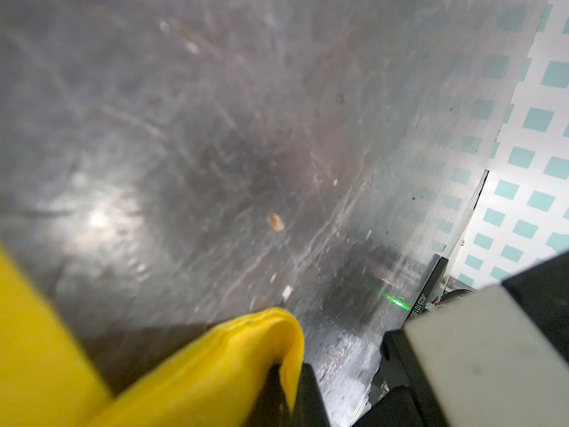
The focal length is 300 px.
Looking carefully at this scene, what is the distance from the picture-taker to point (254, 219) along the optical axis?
0.061 metres

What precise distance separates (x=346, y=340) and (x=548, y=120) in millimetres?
479

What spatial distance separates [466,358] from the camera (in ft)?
0.170

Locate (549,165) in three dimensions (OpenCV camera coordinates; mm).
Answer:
(409, -69, 448)

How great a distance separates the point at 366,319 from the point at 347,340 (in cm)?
2.3

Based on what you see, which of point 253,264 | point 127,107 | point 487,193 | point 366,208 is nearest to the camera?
point 127,107

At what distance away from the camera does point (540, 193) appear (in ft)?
1.558

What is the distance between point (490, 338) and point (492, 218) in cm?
60.9

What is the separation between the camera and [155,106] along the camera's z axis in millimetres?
38

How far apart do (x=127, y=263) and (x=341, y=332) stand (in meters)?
0.120

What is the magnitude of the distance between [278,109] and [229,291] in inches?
1.42

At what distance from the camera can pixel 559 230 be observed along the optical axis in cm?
48.2

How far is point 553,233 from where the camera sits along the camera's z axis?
0.491m

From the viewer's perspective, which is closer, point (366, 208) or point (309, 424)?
point (309, 424)

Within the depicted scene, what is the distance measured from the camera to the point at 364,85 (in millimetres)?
76

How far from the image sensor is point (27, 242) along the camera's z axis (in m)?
0.032

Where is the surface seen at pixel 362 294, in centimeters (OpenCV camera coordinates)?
(3.9, 3.8, 14.7)

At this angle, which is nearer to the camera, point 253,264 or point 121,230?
point 121,230

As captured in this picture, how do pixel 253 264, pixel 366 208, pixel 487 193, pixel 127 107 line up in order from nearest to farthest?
pixel 127 107
pixel 253 264
pixel 366 208
pixel 487 193

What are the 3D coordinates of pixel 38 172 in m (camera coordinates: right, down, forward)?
(-0.025, -0.004, 0.031)

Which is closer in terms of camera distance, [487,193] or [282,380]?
[282,380]

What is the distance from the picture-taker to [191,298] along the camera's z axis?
0.181 feet
